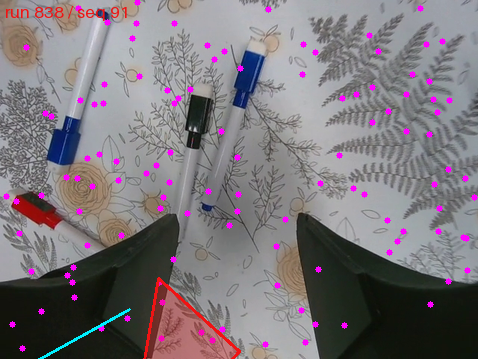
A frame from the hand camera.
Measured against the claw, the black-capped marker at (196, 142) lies left.
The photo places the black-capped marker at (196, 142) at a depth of 189 millimetres.
